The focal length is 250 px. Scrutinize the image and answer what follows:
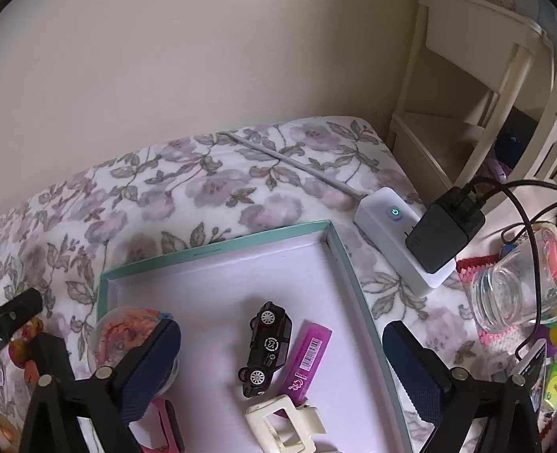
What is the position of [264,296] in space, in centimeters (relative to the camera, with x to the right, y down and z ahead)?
(-1.2, 6.0, 20.6)

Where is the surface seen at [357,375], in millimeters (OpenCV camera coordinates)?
(65, 119, 163)

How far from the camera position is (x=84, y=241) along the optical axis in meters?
0.24

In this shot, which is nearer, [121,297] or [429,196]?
[121,297]

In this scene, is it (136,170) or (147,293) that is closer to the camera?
(147,293)

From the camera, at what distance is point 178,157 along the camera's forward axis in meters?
0.32

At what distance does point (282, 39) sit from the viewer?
283 mm

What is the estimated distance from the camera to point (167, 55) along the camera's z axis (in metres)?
0.26

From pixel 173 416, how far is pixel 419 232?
24.2 cm

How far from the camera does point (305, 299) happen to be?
0.20 metres

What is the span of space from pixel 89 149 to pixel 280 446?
0.48 m

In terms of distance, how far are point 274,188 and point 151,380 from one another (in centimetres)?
23.8

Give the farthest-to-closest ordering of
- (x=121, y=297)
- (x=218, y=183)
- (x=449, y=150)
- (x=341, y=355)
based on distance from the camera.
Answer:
(x=449, y=150) → (x=218, y=183) → (x=121, y=297) → (x=341, y=355)

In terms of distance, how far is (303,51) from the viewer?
0.987ft

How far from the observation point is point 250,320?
19.3 cm

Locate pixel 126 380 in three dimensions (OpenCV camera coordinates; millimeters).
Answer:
(-50, 48, 56)

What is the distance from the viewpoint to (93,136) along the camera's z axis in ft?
1.00

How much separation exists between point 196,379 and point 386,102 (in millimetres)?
498

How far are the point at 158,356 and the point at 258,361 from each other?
0.290ft

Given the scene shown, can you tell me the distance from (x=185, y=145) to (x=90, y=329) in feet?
0.92

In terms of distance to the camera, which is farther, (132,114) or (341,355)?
(132,114)

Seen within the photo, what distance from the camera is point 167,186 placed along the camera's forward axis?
28.8cm

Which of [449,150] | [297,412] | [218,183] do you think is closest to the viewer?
[297,412]
